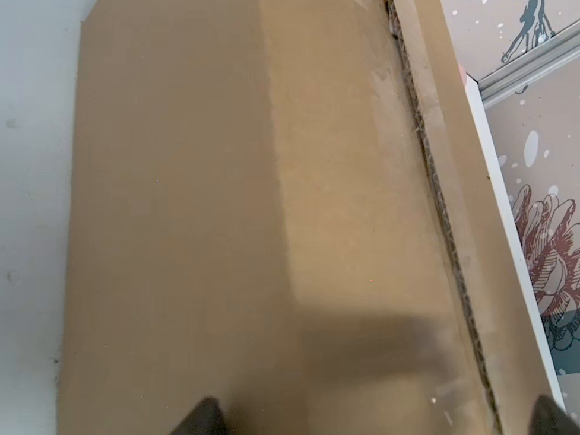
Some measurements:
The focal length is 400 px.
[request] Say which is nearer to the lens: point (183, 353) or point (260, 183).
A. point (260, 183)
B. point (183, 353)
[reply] A
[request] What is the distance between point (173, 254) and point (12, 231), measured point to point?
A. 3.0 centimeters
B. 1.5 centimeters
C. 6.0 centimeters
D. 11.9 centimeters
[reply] D
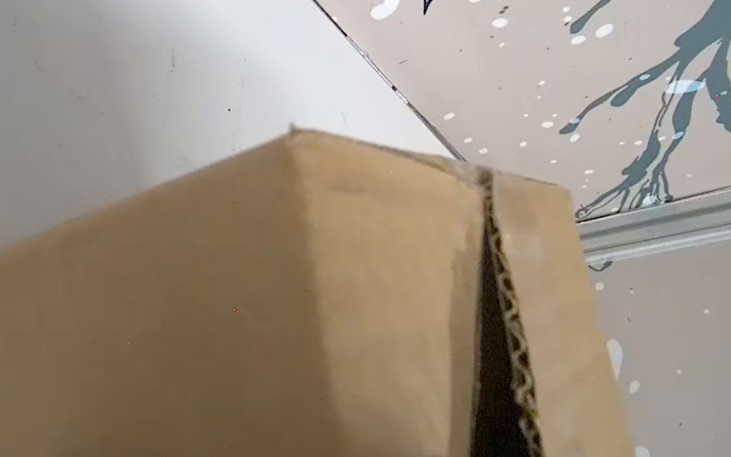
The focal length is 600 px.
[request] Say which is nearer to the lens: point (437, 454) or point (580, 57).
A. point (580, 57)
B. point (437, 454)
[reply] B
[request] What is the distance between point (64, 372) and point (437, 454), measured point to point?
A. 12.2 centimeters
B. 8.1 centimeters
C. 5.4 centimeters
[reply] C
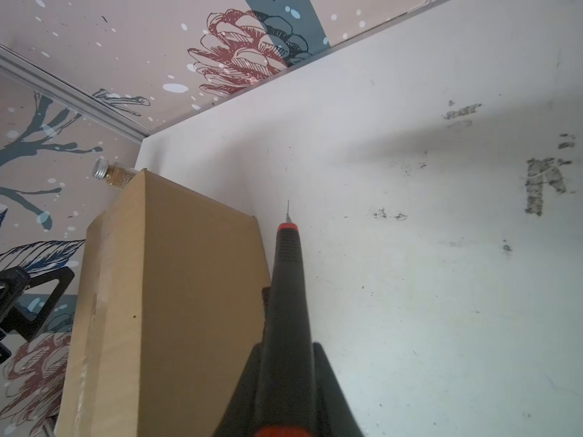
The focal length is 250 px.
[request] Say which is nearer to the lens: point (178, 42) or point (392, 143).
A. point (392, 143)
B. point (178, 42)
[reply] A
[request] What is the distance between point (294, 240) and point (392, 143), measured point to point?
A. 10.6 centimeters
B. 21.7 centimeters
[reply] B
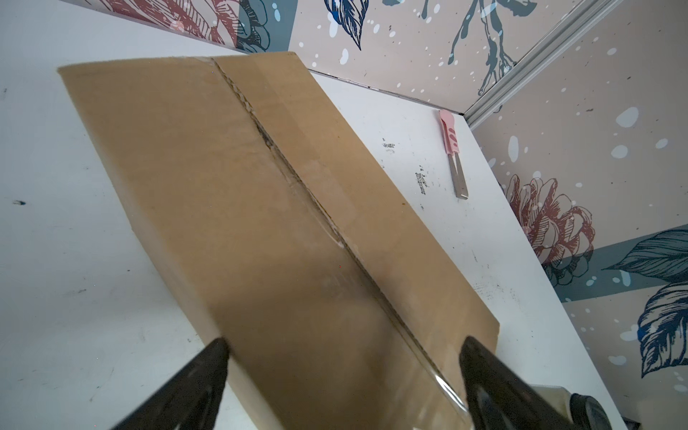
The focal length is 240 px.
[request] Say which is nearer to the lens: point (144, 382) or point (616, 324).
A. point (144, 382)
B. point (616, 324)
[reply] A
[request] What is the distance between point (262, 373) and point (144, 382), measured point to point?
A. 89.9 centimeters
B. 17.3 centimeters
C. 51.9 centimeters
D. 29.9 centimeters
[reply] B
